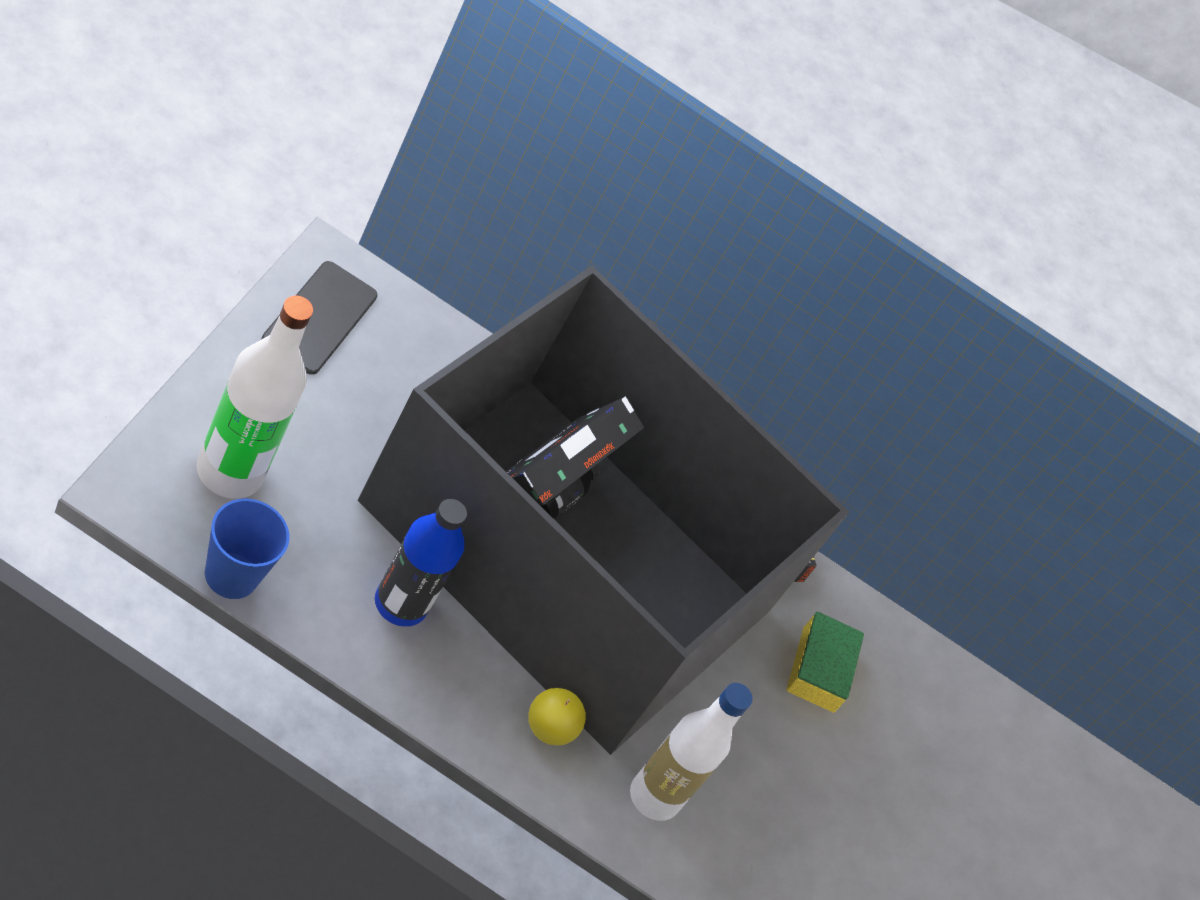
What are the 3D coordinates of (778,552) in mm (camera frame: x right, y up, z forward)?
(202, -116, 2698)

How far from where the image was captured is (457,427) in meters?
2.48

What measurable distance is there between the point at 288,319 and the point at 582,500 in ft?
1.69

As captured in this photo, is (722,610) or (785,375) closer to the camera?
(722,610)

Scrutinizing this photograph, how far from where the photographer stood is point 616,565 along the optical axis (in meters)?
2.73

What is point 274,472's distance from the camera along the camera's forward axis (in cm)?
263.6

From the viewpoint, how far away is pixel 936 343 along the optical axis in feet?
9.69

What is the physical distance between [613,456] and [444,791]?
3.079 feet

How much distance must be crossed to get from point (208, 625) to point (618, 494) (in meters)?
1.02

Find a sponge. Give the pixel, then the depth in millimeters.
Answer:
(825, 662), 2709 millimeters

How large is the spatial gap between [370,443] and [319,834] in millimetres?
556

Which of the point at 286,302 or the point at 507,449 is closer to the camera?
the point at 286,302

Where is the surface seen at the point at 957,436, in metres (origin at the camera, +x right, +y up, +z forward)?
(0.456, 0.017, 3.040)

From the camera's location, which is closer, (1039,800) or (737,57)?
(1039,800)

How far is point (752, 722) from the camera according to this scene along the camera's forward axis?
2675mm

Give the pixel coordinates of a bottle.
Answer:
(688, 755)

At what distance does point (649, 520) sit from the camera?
2.78 m

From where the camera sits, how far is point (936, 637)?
2.84 meters

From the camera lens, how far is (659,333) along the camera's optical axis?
2651mm
